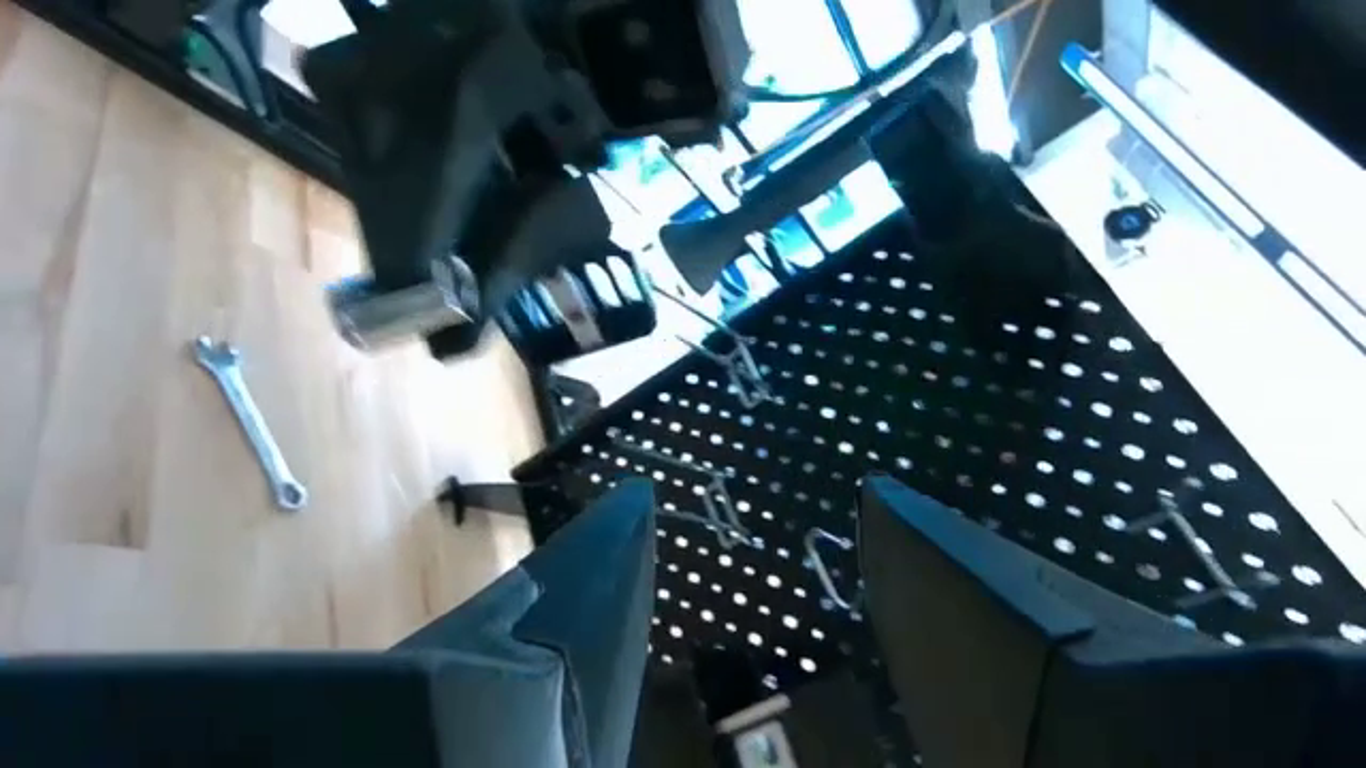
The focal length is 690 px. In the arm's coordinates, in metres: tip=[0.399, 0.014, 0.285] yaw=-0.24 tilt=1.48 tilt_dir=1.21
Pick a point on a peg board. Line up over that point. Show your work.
Peg board: pixel (963, 470)
Spot straight below the gripper: below the picture
Offset right in the picture ≈ 0.206 m
Offset up in the picture ≈ 0.220 m
Picture right, in the arm's axes = (cos(yaw), sin(yaw)) = (cos(-0.24), sin(-0.24)) = (0.971, -0.238)
Picture up, in the arm's axes = (-sin(yaw), cos(yaw)) = (0.238, 0.971)
Move = offset right · picture right + offset up · picture up = 0.206 · (0.971, -0.238) + 0.220 · (0.238, 0.971) = (0.252, 0.165) m
Goal = tip + move = (0.399, 0.014) + (0.252, 0.165) = (0.651, 0.179) m
Distance to move = √(0.252² + 0.165²) = 0.301 m
Already lined up (within 0.02 m)? 0.301 ≥ 0.02, so no
